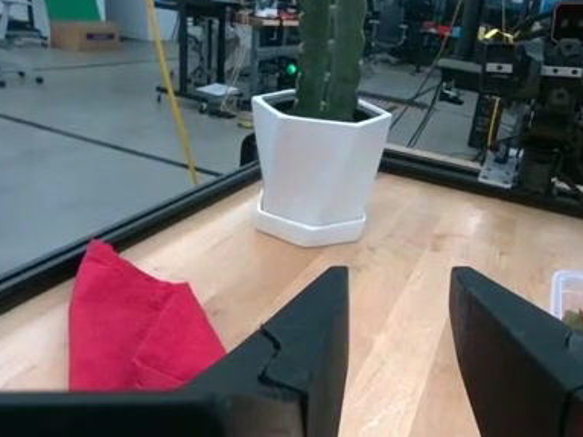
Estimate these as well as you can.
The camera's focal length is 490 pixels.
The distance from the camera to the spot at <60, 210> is 2609 mm.
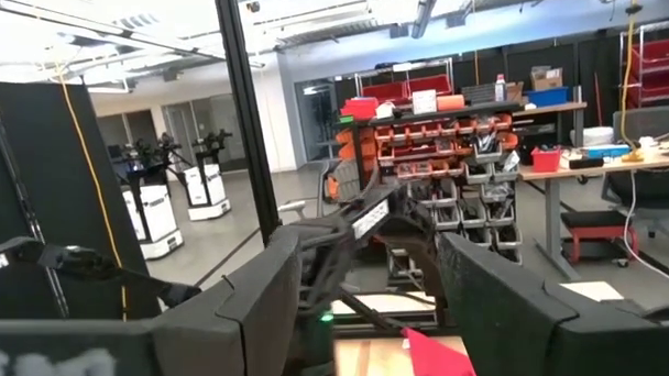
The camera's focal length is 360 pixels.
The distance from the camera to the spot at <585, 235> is 2460 mm.
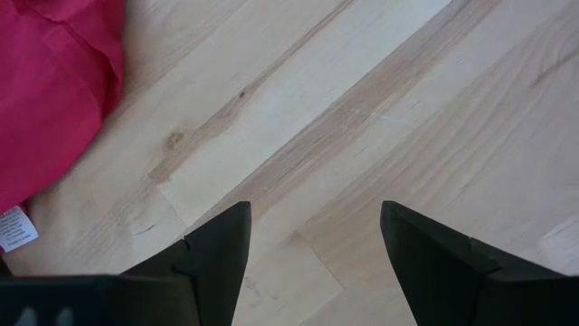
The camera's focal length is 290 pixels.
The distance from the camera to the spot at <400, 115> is 185 mm.
